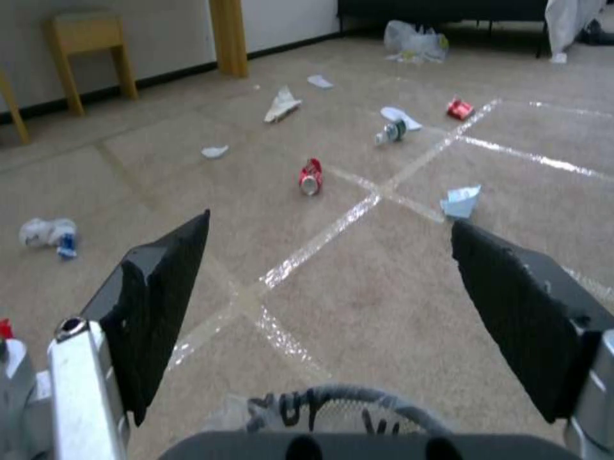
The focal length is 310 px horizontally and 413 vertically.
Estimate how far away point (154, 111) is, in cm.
182.6
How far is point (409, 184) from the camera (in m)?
1.049
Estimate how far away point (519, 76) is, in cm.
195.8
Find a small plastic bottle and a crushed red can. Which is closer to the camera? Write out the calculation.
Small plastic bottle: at (393, 131), depth: about 128.8 cm
Crushed red can: at (310, 179), depth: about 100.8 cm
Compare the depths: 100.8 < 128.8
Answer: crushed red can
